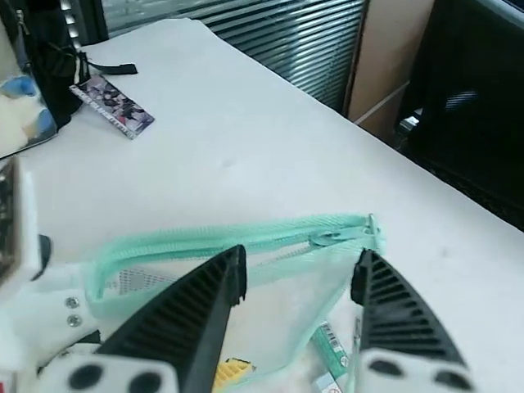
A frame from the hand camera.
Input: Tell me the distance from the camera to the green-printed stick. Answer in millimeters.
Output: 313mm
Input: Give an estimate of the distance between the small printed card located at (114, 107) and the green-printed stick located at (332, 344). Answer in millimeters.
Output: 378mm
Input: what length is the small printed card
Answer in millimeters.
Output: 90mm
